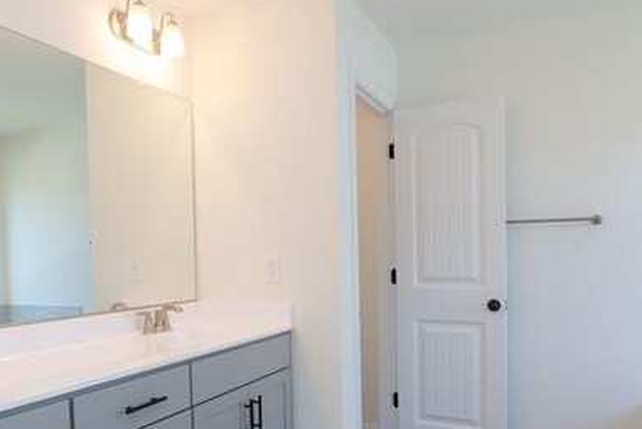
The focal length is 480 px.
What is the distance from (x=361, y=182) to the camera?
10.2 ft

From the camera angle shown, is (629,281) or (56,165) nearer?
(56,165)

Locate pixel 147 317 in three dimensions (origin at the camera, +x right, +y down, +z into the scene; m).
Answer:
(-0.73, 0.44, 2.00)

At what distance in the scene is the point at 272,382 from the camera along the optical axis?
196 cm

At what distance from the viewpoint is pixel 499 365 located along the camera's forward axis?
96.4 inches

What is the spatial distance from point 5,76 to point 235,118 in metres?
0.91

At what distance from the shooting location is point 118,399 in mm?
1295

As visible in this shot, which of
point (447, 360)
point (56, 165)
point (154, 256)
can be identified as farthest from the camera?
point (447, 360)

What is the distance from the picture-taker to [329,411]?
6.67 feet

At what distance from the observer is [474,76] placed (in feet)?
9.06

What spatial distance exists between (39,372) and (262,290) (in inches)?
38.0

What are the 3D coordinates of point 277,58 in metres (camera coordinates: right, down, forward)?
(-0.20, -0.68, 2.23)

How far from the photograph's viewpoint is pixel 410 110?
2740 mm

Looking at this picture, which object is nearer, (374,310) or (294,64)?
(294,64)

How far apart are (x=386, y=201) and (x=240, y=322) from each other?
1.12 metres

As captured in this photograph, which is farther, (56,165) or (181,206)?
(181,206)

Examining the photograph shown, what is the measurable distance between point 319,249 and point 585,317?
146cm

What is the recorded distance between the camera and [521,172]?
8.61 feet

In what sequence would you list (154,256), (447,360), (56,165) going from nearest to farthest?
(56,165), (154,256), (447,360)

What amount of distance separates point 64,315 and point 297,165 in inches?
43.2

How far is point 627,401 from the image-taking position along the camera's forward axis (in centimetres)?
233

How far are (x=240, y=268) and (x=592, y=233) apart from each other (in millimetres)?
1772

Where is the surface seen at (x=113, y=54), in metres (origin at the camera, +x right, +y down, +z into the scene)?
(-0.84, -0.64, 2.04)
